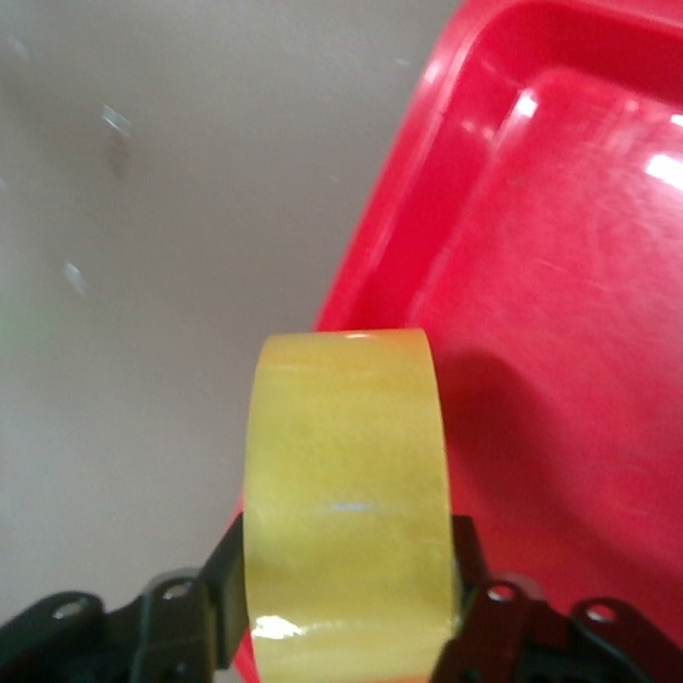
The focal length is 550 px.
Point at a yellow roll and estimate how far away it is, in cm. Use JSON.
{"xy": [346, 490], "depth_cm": 14.1}
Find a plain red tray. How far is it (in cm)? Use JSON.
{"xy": [606, 219], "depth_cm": 18.6}
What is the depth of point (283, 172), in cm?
28.7
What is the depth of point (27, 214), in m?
0.491
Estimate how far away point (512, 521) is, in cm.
21.0
